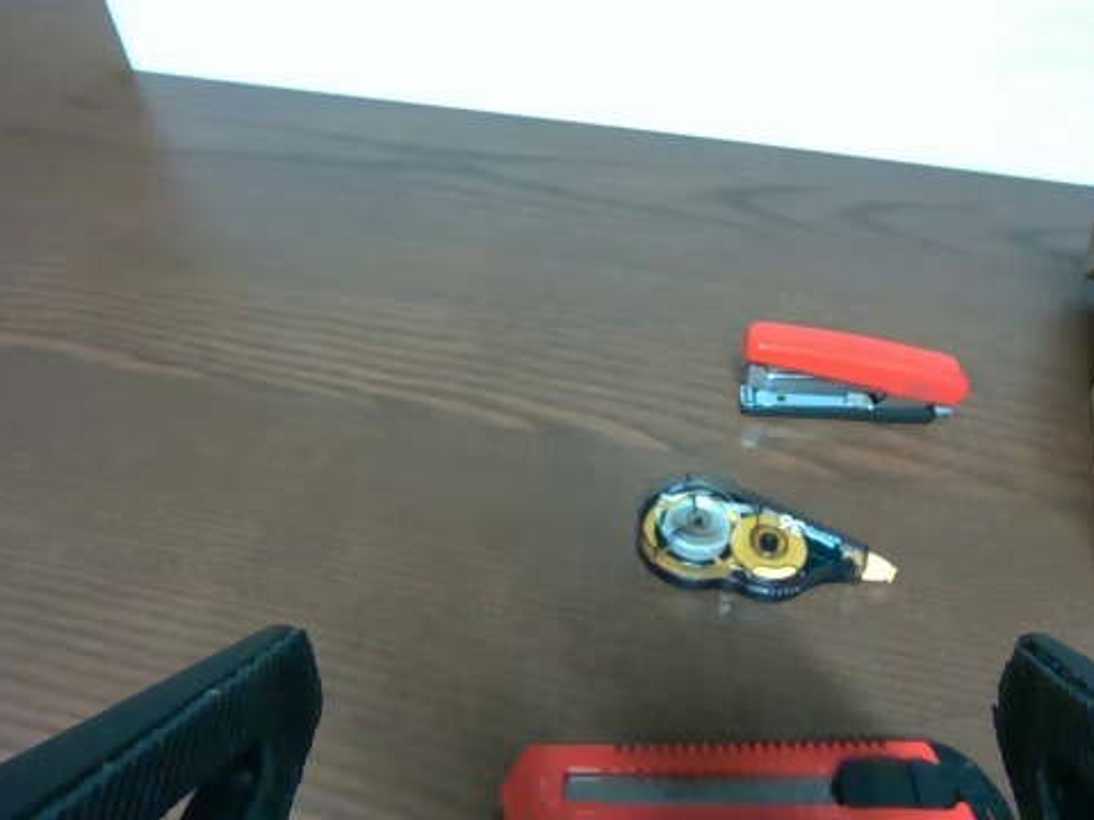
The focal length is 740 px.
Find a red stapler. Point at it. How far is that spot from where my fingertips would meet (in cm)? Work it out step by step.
Where the fingertips would meet: at (648, 673), depth ≈ 9.5 cm
Red stapler: at (823, 374), depth ≈ 33.4 cm
Forward = object depth - fingertip depth = 33.4 - 9.5 = 23.9 cm
Right of the fingertips ≈ 7.7 cm
Down from the fingertips ≈ -5.1 cm
Distance = sqrt(forward^2 + right^2 + down^2) = sqrt(23.9^2 + 7.7^2 + (-5.1)^2) = 25.6 cm
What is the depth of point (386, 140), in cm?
55.2
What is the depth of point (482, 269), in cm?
42.7
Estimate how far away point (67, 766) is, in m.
0.06
